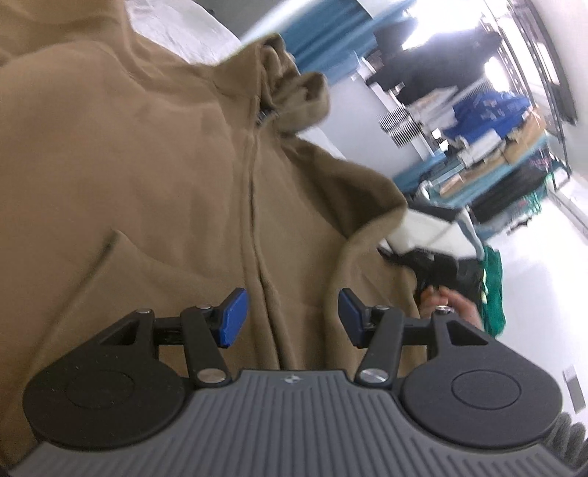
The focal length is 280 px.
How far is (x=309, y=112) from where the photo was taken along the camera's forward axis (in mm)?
530

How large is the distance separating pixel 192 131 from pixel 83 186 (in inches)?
6.91

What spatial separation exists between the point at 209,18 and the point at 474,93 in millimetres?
1903

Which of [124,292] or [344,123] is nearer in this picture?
[124,292]

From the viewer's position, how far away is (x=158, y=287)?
16.6 cm

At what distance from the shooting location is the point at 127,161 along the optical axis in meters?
0.192

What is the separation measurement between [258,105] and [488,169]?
5.761ft

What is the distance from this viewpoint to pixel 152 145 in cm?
22.9

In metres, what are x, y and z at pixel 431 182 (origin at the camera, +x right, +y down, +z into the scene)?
(1.061, -0.390, 1.963)

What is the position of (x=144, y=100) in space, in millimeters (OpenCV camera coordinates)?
(-175, -153, 261)

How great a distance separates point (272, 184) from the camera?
38.7 centimetres

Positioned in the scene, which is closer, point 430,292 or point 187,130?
point 187,130

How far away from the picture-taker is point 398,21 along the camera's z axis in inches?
61.37

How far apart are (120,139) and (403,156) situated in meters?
2.793

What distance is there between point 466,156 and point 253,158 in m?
1.518

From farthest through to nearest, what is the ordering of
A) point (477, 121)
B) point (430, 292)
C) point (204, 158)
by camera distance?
point (477, 121), point (430, 292), point (204, 158)

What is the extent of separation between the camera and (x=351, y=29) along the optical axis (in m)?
1.825

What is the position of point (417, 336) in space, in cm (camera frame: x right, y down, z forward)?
(4.5, 3.9, 9.1)

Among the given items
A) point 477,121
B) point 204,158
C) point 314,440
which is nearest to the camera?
point 314,440

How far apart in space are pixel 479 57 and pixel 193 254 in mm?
1816

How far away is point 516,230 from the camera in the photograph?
7.013 feet

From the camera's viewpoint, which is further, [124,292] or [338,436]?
[124,292]

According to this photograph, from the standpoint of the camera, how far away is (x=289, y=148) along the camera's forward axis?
560mm
